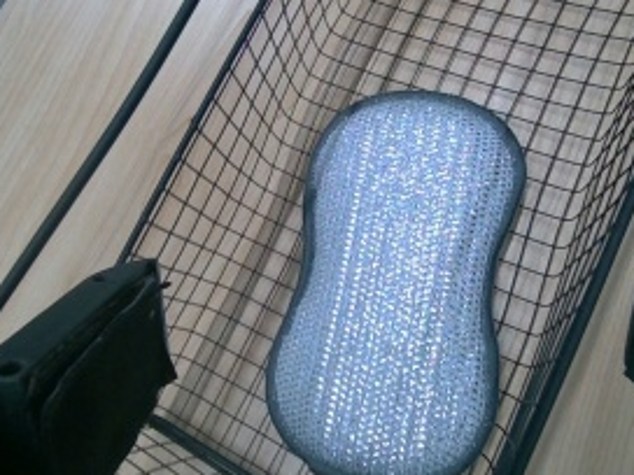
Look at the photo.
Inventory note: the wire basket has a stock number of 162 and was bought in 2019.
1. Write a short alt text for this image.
A shiny, silvery-blue scrubbing sponge lies in a dark wire basket, with black gripper parts at the edge.
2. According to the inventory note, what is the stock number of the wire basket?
The wire basket's stock number is 162.
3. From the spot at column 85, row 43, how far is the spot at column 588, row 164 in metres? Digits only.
0.300
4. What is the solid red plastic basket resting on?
It's a dark wire mesh basket, on a wood-grain surface.
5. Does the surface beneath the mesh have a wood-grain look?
Yes, it has a light wood-grain look.
